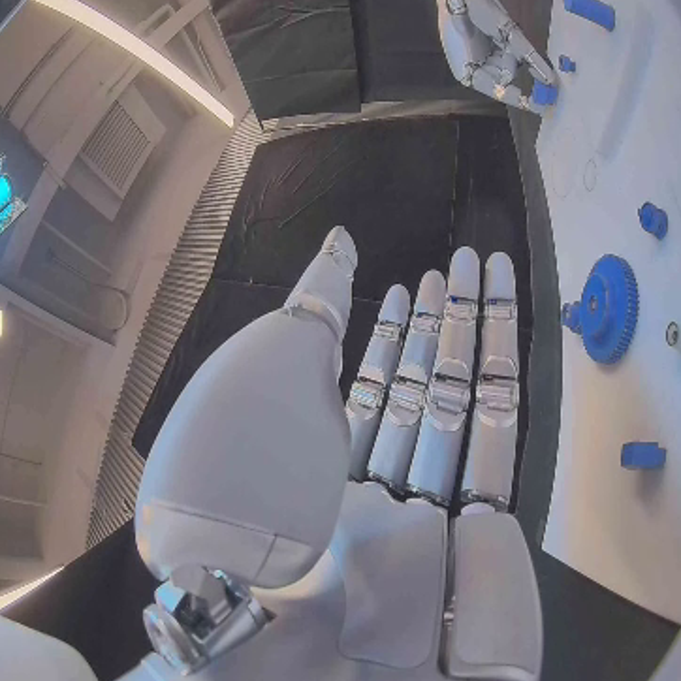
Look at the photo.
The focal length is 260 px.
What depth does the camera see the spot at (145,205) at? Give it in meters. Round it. Close to 1.43 m.
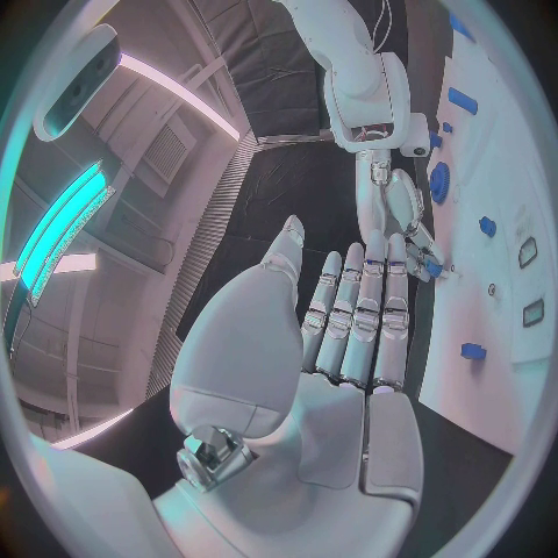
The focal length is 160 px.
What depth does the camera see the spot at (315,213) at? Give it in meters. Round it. Close to 0.86 m.
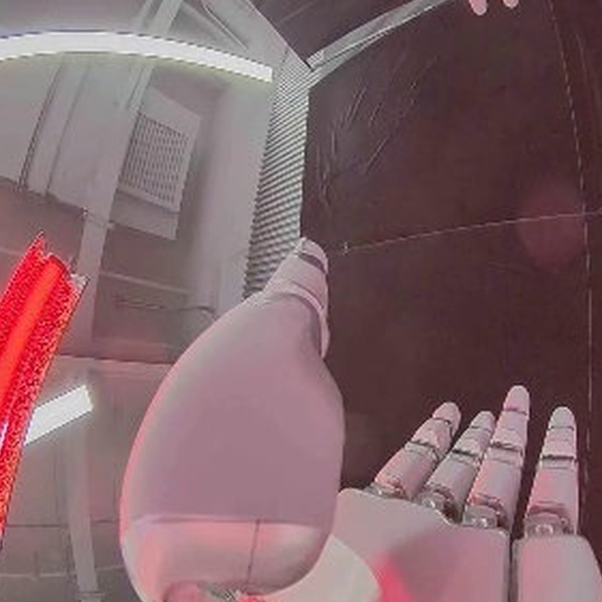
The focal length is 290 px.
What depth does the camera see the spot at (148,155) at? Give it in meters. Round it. Close to 1.78 m.
